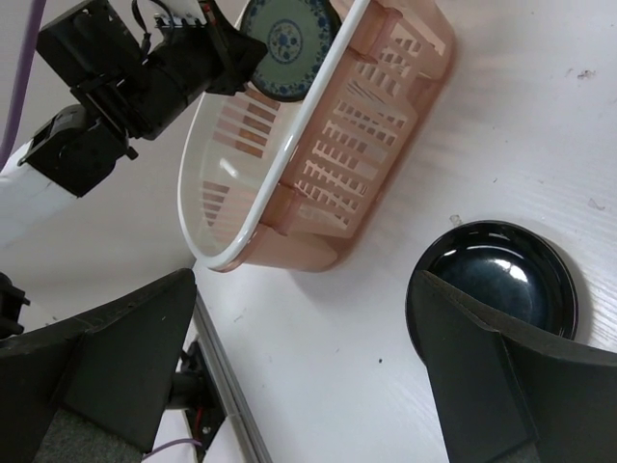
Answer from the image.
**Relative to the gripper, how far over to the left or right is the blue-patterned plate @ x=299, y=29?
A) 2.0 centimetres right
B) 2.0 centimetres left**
B

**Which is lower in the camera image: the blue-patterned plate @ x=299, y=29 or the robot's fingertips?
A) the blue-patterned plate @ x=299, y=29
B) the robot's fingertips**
B

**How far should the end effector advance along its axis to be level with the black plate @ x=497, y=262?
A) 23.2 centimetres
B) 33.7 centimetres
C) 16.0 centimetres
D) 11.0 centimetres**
D

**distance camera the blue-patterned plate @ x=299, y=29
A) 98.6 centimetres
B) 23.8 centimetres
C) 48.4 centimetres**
C

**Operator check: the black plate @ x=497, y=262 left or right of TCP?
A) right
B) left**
A

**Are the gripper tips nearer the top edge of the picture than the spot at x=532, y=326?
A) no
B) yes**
B

